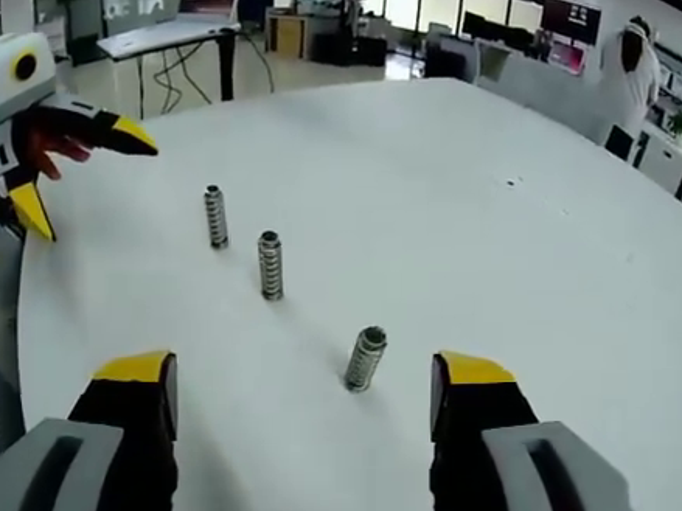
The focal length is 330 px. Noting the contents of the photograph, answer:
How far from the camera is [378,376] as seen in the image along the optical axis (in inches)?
7.99

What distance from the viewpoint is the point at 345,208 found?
0.341 meters

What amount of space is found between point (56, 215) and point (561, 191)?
0.711 metres

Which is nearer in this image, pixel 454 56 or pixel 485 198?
pixel 485 198

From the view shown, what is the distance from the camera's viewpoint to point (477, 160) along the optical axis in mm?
480

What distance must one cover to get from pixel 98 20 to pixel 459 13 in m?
5.674

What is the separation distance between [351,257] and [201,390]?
165 millimetres

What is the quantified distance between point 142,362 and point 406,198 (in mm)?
331

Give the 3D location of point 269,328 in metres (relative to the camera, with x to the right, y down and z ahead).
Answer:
(-0.048, 0.051, 0.221)

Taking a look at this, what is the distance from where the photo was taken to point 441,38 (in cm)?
344.6

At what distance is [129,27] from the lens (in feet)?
10.876

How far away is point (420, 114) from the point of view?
2.051 feet

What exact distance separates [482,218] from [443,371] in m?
0.303

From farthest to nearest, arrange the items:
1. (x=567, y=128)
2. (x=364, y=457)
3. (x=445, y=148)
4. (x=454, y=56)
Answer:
(x=454, y=56) → (x=567, y=128) → (x=445, y=148) → (x=364, y=457)

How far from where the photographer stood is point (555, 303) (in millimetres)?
262

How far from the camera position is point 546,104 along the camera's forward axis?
2.908ft

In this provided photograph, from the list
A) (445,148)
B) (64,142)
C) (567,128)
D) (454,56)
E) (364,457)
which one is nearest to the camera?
(364,457)

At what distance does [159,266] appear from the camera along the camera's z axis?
0.248 meters

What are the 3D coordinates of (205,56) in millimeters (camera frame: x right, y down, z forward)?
(-1536, -2320, 3101)

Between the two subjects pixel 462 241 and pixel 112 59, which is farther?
pixel 112 59

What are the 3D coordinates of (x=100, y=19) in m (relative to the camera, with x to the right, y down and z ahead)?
(-3.621, -3.587, 3.036)

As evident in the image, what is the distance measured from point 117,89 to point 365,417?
3.624m

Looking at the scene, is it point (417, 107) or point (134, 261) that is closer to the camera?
point (134, 261)
